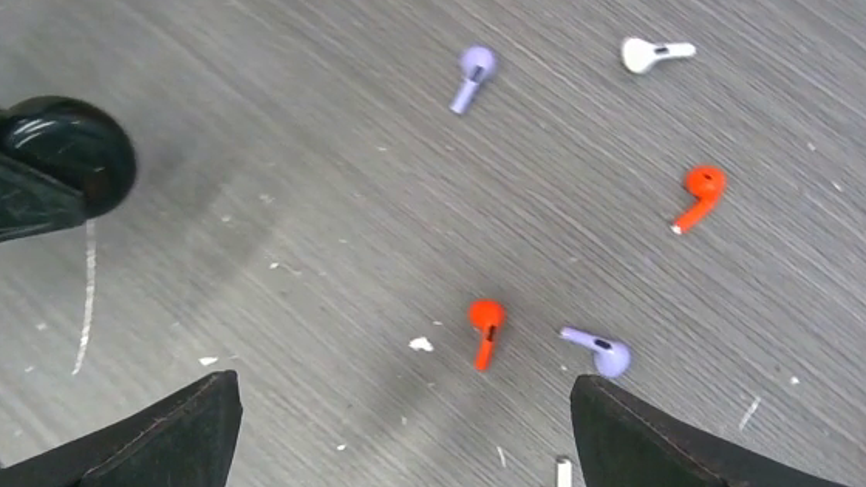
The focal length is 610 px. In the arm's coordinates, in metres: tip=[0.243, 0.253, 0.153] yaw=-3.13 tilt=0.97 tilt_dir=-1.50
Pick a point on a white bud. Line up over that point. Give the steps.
White bud: at (650, 54)
Spot straight below the gripper: (436, 380)
Error right in the image ≈ 0.101 m
Error up in the image ≈ 0.147 m
Image right, in the arm's axes = (cos(yaw), sin(yaw)) = (cos(-3.13), sin(-3.13)) = (-1.000, -0.012)
Image up, in the arm's axes = (-sin(yaw), cos(yaw)) = (0.012, -1.000)
Move = error right × image right + error up × image up = 0.101 × (-1.000, -0.012) + 0.147 × (0.012, -1.000) = (-0.099, -0.148) m
New position = tip + move = (0.243, 0.253) + (-0.099, -0.148) = (0.144, 0.105) m
Length of the move = √((-0.099)² + (-0.148)²) = 0.178 m
Lined up already (within 0.02 m)? 0.178 ≥ 0.02, so no
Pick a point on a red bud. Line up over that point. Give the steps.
Red bud: at (699, 192)
Spot straight below the gripper: (436, 380)
Error right in the image ≈ 0.121 m
Error up in the image ≈ 0.084 m
Image right, in the arm's axes = (cos(yaw), sin(yaw)) = (cos(-3.13), sin(-3.13)) = (-1.000, -0.012)
Image up, in the arm's axes = (-sin(yaw), cos(yaw)) = (0.012, -1.000)
Move = error right × image right + error up × image up = 0.121 × (-1.000, -0.012) + 0.084 × (0.012, -1.000) = (-0.120, -0.085) m
New position = tip + move = (0.243, 0.253) + (-0.120, -0.085) = (0.123, 0.168) m
Length of the move = √((-0.120)² + (-0.085)²) = 0.147 m
Lined up already (within 0.02 m)? 0.147 ≥ 0.02, so no
